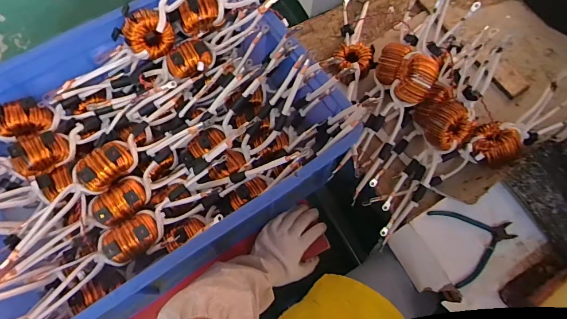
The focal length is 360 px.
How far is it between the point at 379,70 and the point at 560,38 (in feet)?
1.228

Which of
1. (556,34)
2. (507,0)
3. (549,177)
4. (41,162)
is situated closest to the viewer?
(41,162)

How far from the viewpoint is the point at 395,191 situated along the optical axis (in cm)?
64.4

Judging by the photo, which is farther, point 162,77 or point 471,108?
point 162,77

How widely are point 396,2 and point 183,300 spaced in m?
0.755

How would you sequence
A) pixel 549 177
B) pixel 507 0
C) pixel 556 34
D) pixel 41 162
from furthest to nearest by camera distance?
1. pixel 507 0
2. pixel 556 34
3. pixel 549 177
4. pixel 41 162

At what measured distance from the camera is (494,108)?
72.9 centimetres

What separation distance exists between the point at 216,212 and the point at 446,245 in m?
0.385

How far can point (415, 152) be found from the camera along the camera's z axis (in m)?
0.665

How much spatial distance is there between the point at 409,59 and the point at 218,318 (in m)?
0.502

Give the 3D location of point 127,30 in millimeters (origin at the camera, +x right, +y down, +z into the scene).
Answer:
(-258, -215, 595)

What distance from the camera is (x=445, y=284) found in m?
0.574

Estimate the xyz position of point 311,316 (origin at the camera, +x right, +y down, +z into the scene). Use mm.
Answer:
(44, 251, 571)

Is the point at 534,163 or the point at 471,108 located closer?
the point at 471,108

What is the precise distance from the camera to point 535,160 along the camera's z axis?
640 mm

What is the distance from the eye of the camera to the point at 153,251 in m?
0.544

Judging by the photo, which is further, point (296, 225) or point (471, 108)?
point (296, 225)

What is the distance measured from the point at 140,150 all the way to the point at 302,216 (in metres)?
0.308

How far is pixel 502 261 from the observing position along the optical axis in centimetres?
58.0

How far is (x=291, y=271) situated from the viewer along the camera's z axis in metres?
0.627

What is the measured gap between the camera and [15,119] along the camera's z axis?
0.574m

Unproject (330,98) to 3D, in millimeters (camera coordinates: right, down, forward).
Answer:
(76, -99, 579)

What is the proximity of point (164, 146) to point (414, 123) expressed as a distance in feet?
1.499
